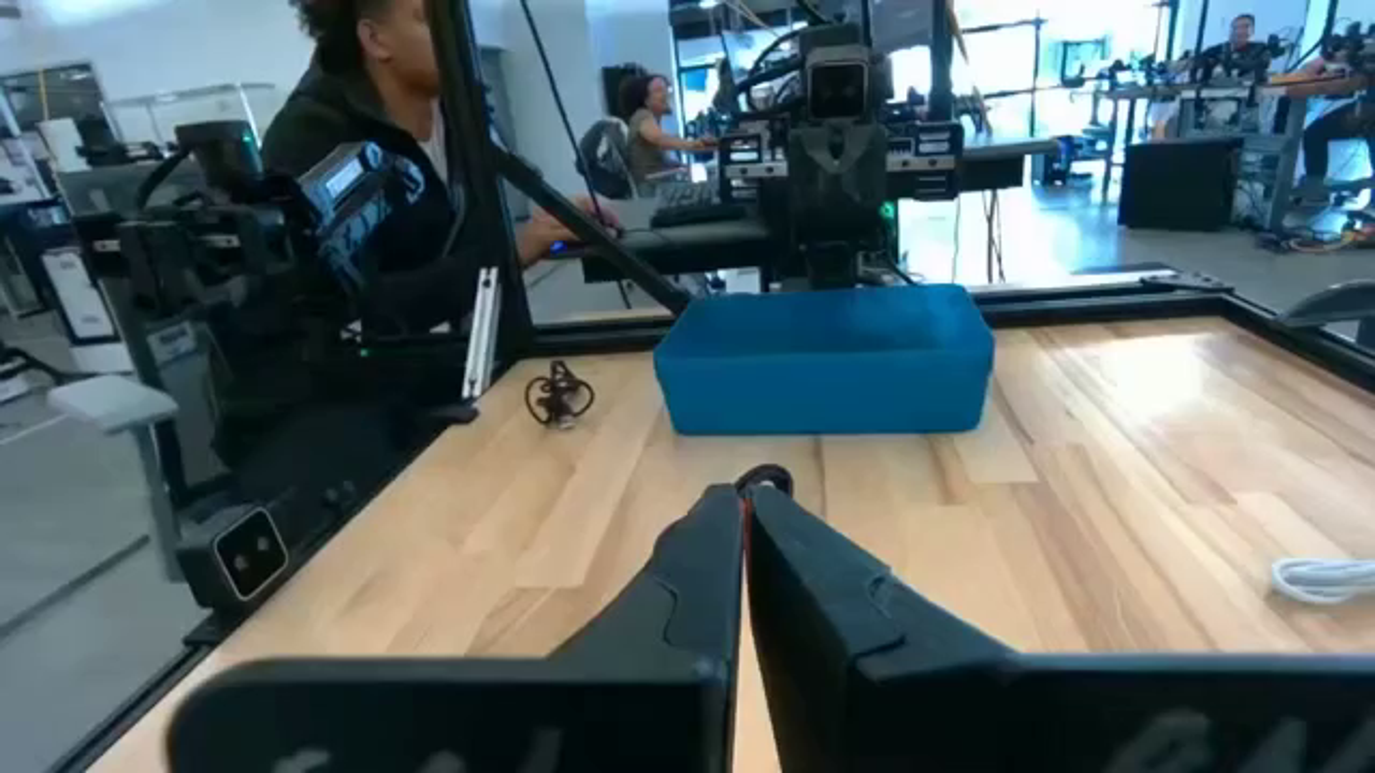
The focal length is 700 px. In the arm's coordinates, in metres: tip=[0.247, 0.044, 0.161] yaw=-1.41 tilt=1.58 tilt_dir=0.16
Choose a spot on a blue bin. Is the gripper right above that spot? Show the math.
Blue bin: at (838, 361)
Going straight down, the gripper lands: below the image
Gap right in the image ≈ 0.084 m
Gap up in the image ≈ 0.370 m
Image right, in the arm's axes = (cos(yaw), sin(yaw)) = (cos(-1.41), sin(-1.41)) = (0.160, -0.987)
Image up, in the arm's axes = (-sin(yaw), cos(yaw)) = (0.987, 0.160)
Move = gap right × image right + gap up × image up = 0.084 × (0.160, -0.987) + 0.370 × (0.987, 0.160) = (0.379, -0.024) m
New position = tip + move = (0.247, 0.044) + (0.379, -0.024) = (0.626, 0.020) m
Distance to move = √(0.379² + (-0.024)²) = 0.380 m
Lined up (within 0.02 m)? 0.380 ≥ 0.02, so no
